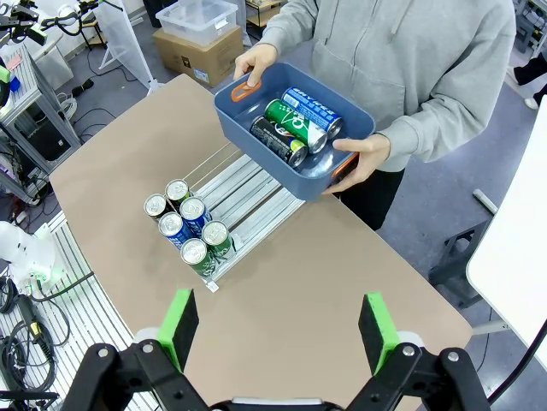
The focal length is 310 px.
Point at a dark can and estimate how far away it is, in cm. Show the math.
Position in the image: (289, 149)
Opposite edges: (253, 122), (303, 160)
Size in pixels = sqrt((303 - 253)**2 + (160 - 122)**2) = 63 px
Actual size ~ 12.0 cm
Distance = focal length * actual size / size in pixels = 310 * 12.0 / 63 = 59.0 cm
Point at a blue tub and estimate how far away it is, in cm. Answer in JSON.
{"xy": [306, 180], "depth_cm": 49.7}
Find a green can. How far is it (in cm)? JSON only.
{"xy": [279, 113], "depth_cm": 57.7}
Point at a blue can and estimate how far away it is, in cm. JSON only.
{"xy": [304, 104], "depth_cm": 58.1}
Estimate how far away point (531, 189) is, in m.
0.765
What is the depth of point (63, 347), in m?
0.731
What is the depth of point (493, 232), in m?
0.713
